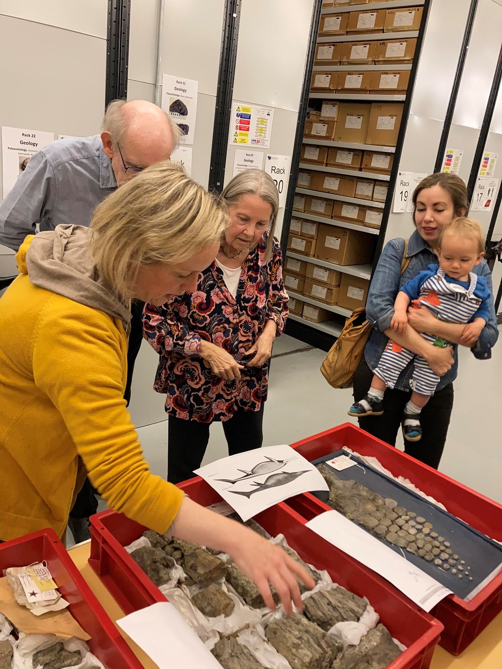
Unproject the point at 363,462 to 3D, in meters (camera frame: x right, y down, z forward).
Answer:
(0.35, 0.40, 1.62)

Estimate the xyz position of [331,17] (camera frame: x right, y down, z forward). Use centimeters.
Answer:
(68, -267, 435)

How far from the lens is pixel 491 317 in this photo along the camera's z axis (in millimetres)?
1886

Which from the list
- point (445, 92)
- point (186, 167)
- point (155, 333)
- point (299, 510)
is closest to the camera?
point (299, 510)

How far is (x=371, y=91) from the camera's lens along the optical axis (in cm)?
418

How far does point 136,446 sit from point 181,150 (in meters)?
2.32

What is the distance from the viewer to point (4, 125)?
2184mm

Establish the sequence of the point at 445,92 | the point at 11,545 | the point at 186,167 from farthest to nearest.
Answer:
the point at 445,92 > the point at 186,167 > the point at 11,545

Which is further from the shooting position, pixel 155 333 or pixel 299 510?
pixel 155 333

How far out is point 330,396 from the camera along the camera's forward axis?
392cm

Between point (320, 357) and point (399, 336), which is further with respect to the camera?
point (320, 357)

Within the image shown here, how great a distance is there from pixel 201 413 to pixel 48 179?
107 centimetres

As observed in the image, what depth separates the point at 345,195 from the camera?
4508mm

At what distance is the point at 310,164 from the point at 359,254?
94 centimetres

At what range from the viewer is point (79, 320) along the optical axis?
88 centimetres

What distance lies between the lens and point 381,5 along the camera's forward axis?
401 cm

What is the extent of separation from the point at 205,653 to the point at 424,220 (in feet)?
4.93

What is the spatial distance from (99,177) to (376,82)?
2974mm

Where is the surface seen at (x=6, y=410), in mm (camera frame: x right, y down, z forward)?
(-475, 147, 1003)

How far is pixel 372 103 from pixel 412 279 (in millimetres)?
2904

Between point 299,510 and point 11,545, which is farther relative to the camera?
point 299,510

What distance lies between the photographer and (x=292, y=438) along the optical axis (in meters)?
3.23

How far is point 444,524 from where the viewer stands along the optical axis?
138cm
